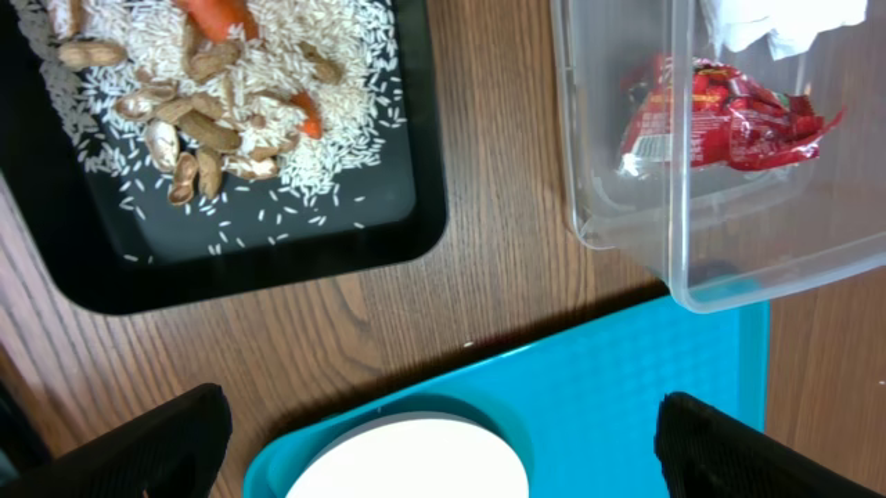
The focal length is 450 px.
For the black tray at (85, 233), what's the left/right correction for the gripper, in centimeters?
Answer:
left: 18.1
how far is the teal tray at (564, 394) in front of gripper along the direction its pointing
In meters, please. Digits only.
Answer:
0.193
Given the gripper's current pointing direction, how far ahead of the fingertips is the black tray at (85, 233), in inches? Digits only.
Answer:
5.3
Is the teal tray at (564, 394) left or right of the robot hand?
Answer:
right
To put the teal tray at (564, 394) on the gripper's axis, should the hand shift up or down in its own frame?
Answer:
down
